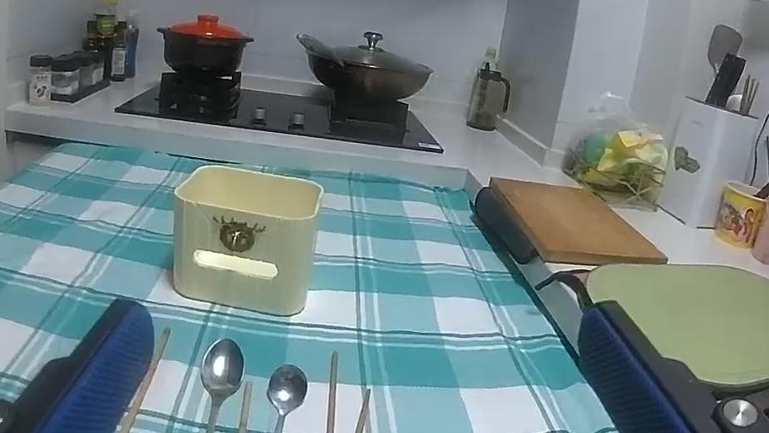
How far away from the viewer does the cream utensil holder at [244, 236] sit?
Somewhere near 0.533 m.

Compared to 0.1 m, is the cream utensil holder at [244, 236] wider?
yes

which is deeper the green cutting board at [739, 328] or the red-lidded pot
That's the red-lidded pot.

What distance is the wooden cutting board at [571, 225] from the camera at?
The depth is 0.749 m.

